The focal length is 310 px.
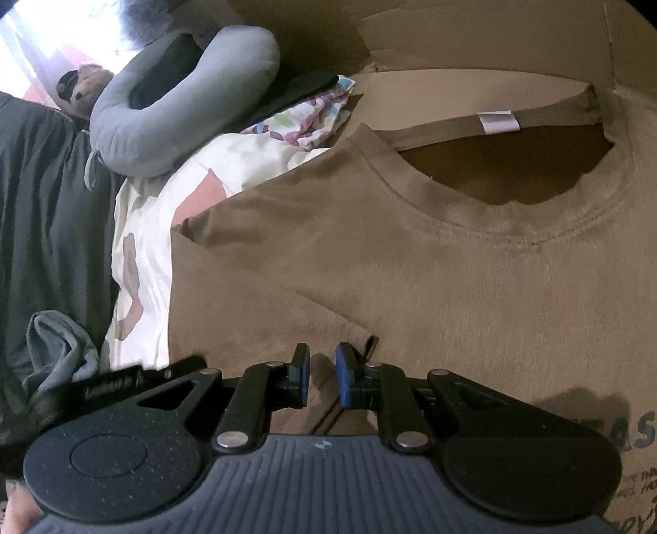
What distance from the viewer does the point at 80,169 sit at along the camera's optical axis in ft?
1.074

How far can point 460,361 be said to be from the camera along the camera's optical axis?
126mm

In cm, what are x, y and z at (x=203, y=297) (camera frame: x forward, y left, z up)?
(22.4, 9.8, -1.2)

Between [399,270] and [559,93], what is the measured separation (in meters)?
0.233

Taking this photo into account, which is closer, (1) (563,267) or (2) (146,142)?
(1) (563,267)

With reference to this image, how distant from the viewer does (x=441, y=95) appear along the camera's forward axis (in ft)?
0.844

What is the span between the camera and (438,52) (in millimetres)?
256

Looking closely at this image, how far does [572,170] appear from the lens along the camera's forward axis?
12.2cm

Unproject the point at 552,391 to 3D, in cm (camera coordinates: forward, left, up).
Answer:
(9.6, -9.3, -4.6)

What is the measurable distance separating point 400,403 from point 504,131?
0.180 m

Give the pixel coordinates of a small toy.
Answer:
(85,92)

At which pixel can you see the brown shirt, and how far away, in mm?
(431, 266), 151 mm

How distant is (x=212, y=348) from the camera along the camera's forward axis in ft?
0.668

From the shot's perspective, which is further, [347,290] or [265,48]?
[265,48]

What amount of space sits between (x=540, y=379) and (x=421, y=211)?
0.359 ft

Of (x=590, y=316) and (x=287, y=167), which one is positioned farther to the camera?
(x=287, y=167)

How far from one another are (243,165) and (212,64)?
0.467 ft

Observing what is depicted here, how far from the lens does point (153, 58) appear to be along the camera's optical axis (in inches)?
11.98

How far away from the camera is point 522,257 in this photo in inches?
4.88

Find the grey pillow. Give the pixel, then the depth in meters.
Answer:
(185,106), 0.253 meters
